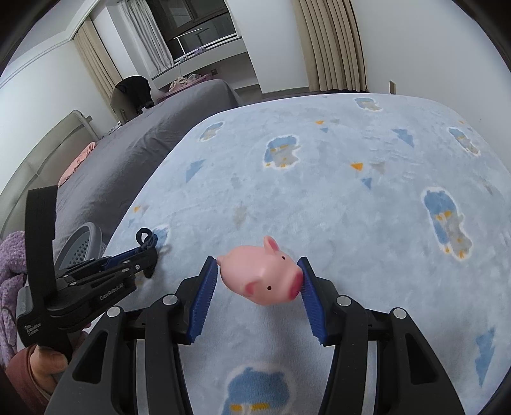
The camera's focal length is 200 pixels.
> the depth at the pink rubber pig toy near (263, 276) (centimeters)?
9.5
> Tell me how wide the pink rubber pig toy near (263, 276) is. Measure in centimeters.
4.0
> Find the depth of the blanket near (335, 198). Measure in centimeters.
18.7
